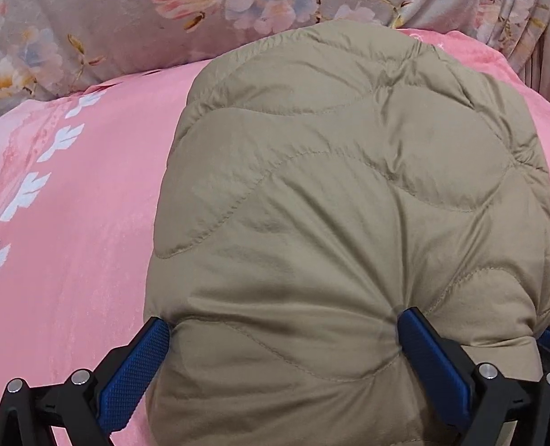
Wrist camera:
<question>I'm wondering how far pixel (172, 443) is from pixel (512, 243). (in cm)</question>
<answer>17.2 centimetres.</answer>
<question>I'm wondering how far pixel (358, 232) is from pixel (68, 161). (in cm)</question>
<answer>46.6 centimetres.</answer>
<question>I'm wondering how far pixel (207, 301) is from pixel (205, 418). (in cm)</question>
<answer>4.6 centimetres.</answer>
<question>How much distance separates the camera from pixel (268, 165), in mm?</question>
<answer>119 millimetres.</answer>
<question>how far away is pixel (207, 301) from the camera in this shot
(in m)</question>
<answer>0.100 metres.</answer>
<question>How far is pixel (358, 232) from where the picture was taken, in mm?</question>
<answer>104 millimetres.</answer>
